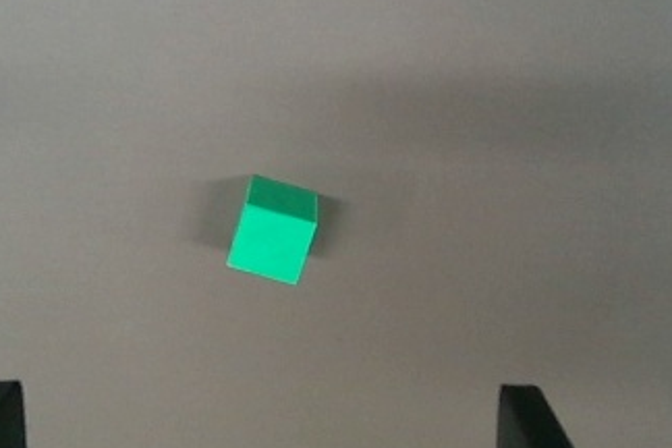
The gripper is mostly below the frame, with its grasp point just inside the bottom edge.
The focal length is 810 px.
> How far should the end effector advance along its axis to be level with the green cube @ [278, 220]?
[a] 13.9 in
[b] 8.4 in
b
